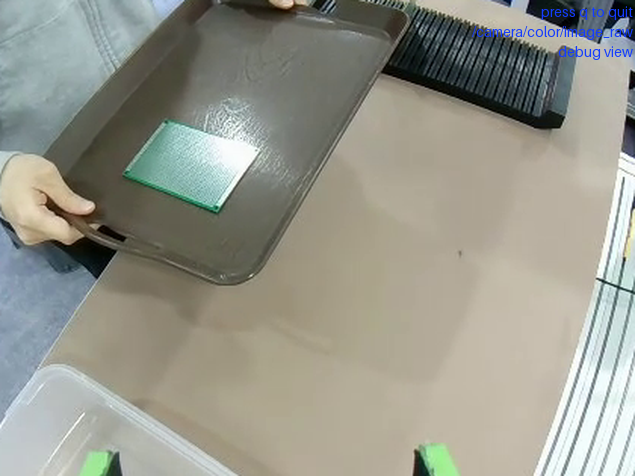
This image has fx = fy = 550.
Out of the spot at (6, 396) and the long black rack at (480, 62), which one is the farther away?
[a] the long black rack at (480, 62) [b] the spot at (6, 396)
b
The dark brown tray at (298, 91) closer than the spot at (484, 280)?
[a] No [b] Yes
b
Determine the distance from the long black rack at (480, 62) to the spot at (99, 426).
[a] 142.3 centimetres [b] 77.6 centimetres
b
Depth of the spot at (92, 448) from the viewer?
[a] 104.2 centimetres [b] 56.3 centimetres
b
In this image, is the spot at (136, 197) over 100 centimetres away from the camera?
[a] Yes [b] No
b
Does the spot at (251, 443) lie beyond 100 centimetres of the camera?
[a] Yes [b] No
b
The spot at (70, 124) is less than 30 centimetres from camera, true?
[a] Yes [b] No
b
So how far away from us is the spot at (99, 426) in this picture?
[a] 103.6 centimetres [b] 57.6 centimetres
b
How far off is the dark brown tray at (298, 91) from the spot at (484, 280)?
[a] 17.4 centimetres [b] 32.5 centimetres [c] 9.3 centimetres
b
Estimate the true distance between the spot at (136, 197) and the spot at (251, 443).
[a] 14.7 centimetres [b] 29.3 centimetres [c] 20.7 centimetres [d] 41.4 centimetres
b
